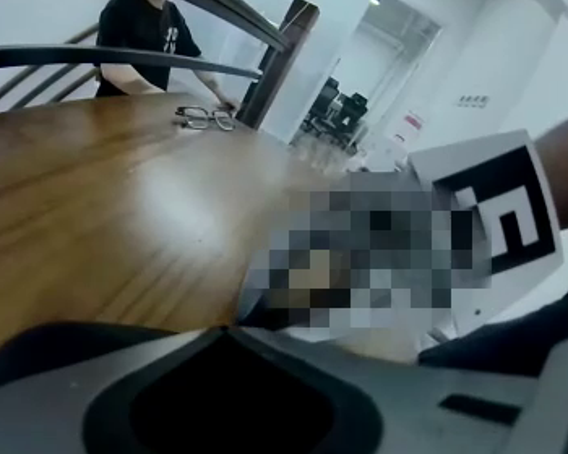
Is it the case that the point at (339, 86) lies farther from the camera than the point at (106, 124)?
yes
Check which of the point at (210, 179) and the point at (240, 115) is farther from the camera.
I think the point at (240, 115).
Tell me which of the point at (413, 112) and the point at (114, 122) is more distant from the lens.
Farther: the point at (413, 112)
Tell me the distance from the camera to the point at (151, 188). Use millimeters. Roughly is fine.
Looks like 229 mm.
